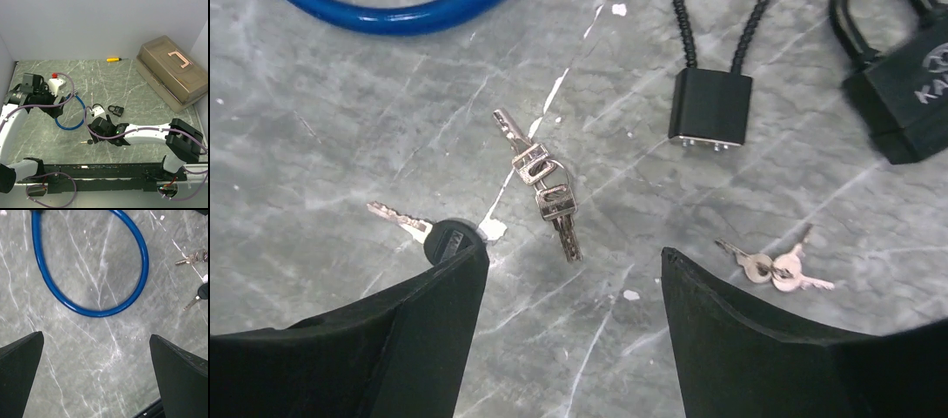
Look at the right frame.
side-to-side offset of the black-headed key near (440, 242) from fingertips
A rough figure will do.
Left 7 centimeters
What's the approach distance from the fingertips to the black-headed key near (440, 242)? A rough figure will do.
3 centimeters
